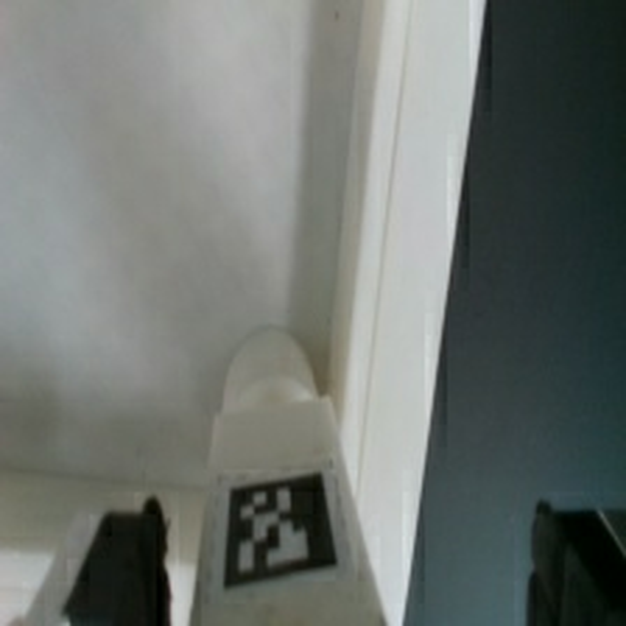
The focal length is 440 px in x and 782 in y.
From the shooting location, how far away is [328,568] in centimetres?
7.7

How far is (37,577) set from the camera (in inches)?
4.82

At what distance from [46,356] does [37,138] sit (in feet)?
0.124

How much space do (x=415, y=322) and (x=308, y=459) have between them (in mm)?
46

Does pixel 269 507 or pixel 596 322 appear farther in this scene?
pixel 596 322

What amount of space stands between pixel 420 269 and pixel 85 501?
0.363 feet

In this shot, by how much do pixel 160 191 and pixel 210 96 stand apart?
23 mm

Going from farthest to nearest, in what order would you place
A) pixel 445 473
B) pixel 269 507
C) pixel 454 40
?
1. pixel 445 473
2. pixel 454 40
3. pixel 269 507

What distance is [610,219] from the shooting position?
171 millimetres

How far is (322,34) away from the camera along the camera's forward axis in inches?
5.46

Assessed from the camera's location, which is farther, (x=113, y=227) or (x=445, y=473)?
(x=445, y=473)

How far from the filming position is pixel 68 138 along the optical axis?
131 millimetres

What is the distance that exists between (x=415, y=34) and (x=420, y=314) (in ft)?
0.144

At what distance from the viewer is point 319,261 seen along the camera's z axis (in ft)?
0.489

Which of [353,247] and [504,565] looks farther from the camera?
[504,565]

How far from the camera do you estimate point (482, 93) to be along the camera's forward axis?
0.505 ft

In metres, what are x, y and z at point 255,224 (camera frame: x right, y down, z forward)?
(-0.020, -0.015, 0.144)

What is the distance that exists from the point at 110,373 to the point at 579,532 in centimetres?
13.1

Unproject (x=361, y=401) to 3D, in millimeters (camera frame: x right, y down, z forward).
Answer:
(13, 16, 131)

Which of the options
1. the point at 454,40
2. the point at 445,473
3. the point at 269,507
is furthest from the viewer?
the point at 445,473

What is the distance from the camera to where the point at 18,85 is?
0.127 metres

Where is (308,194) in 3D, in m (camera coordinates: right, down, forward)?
(-0.003, -0.021, 0.145)

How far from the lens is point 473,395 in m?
0.172
